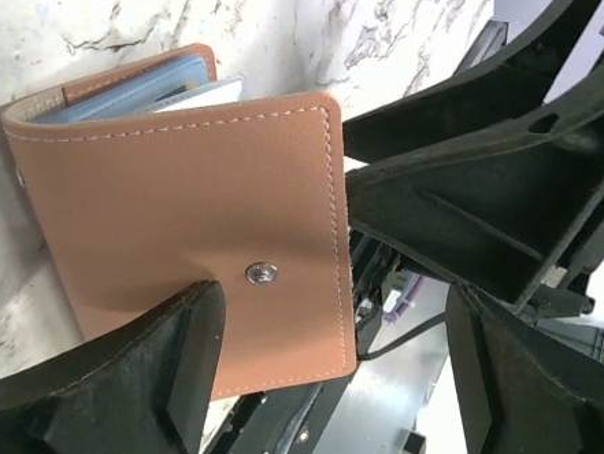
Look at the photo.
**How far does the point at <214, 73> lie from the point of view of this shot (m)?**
It's about 0.195 m away.

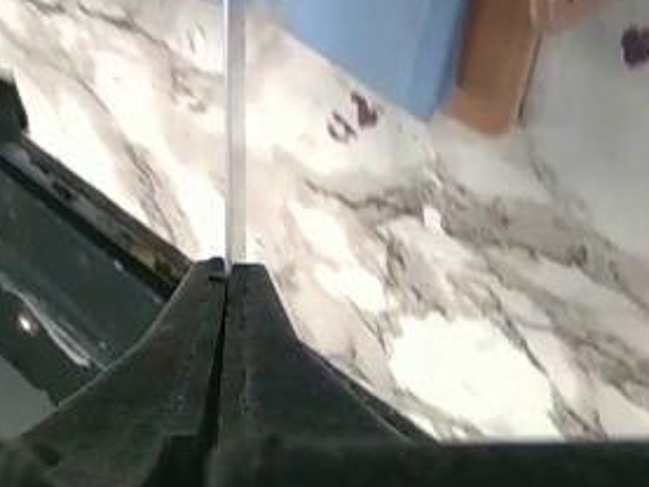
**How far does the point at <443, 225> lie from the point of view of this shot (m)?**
It's about 0.246 m away.

